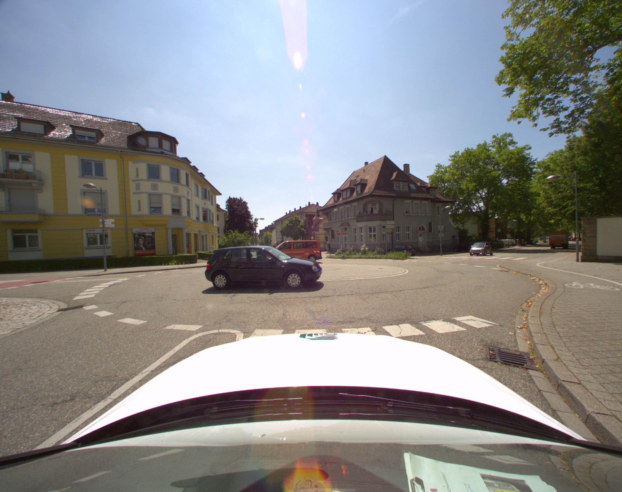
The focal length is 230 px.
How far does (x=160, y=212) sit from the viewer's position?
29768 millimetres

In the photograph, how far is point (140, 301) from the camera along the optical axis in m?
6.93

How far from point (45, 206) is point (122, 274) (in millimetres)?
14044

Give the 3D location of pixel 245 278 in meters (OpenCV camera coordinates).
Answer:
(-2.37, 1.13, 7.87)

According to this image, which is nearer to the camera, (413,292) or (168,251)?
(413,292)

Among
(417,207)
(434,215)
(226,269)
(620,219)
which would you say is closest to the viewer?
(226,269)

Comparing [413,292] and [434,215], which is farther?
[434,215]

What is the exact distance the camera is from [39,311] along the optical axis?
20.7 feet

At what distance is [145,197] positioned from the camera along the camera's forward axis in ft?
76.9

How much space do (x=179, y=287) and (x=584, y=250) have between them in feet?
75.4

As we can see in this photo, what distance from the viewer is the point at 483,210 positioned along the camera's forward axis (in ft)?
138

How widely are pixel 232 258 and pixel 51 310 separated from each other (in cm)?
493

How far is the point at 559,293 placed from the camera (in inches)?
246

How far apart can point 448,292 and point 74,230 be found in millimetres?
30003

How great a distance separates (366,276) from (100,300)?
9.27 metres

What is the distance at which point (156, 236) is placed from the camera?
2434 cm

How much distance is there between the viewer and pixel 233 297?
6.63 m

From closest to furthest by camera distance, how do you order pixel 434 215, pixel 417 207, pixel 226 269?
pixel 226 269 < pixel 417 207 < pixel 434 215

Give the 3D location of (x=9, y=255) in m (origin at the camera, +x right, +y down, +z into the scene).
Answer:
(-25.73, 0.89, 19.59)

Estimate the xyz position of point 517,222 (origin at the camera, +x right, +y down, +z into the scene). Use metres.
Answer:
(57.77, -6.34, 66.67)

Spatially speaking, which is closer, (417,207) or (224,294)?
(224,294)

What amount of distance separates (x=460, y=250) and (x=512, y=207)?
30.4 feet

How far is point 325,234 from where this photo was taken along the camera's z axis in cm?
5371
